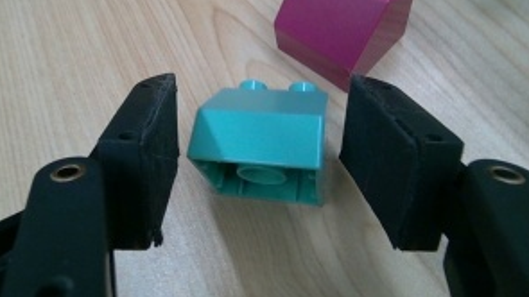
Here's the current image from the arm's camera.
Which way does the teal block located at 255,144 slide in the picture if it's pulled toward the magenta block located at 341,22, left or right?
right
If the photo were rotated 90 degrees clockwise, would the teal block located at 255,144 appear below or above the magenta block located at 341,22?
above
